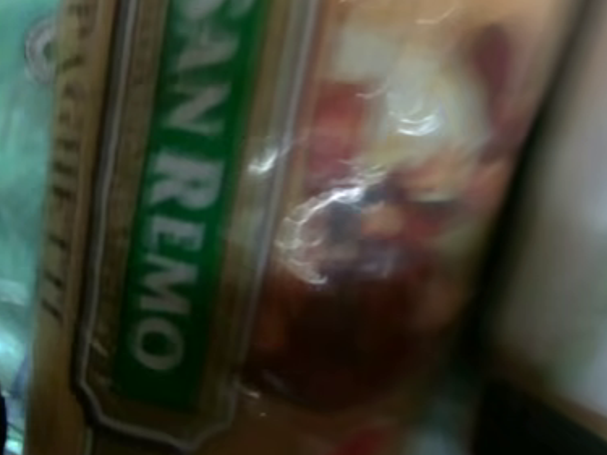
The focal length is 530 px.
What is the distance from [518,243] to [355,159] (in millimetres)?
37

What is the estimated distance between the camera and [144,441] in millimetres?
75

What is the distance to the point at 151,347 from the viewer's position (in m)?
0.072

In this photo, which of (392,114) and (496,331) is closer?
(392,114)

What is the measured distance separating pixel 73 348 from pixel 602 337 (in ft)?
0.252

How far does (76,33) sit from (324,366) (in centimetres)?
5.8

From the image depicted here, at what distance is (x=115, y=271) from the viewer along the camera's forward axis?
7.1cm

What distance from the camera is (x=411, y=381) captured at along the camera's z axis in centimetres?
8.0

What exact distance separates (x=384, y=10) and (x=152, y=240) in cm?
4.1

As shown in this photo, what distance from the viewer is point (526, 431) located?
82 mm

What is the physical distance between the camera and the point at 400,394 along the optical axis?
80mm

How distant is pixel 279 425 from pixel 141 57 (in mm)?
53

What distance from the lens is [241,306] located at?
69 mm

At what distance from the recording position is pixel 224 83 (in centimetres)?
6.5

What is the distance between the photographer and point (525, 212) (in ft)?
0.288

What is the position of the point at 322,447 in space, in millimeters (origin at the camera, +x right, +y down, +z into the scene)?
(2, 31, 76)

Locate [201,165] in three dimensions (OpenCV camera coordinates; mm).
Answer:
(-13, -8, 67)

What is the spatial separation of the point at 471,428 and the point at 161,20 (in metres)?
0.089

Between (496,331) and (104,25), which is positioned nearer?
(104,25)

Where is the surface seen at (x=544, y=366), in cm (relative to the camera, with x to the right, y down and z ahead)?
(3.7, 2.2, 8.7)

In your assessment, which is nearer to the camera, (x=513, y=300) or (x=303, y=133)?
(x=303, y=133)
